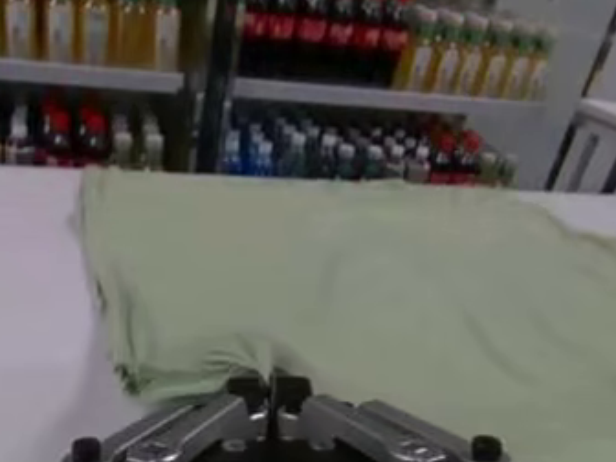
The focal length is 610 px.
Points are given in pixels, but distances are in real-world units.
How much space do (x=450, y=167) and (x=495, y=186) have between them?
169 millimetres

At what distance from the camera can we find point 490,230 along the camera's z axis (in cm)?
66.6

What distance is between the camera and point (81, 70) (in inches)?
46.06

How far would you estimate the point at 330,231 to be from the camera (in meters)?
0.577

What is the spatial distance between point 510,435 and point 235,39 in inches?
39.41

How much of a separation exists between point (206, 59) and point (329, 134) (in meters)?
0.482

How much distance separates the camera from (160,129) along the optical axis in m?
1.418

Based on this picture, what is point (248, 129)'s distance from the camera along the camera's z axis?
1518mm

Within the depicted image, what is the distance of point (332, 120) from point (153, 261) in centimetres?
129.8

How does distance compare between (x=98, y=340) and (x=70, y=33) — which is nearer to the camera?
(x=98, y=340)

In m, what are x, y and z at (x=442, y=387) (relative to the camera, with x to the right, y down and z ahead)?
(0.087, 0.103, 0.409)

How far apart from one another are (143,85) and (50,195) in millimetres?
772

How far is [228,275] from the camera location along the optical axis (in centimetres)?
46.4

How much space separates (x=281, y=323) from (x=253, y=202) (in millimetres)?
198

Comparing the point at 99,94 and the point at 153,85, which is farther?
the point at 99,94

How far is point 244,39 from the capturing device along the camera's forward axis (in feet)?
4.300

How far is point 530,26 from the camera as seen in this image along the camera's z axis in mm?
1581

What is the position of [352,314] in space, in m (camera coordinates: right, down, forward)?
(0.032, 0.063, 0.461)

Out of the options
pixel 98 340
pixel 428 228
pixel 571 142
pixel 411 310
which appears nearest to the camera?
pixel 98 340

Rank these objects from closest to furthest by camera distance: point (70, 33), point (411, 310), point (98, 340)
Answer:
point (98, 340) < point (411, 310) < point (70, 33)

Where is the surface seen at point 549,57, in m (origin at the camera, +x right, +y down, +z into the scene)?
(0.604, -0.439, 1.627)

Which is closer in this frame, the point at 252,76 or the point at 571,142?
the point at 252,76

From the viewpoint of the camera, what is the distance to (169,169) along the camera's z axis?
1.388 meters
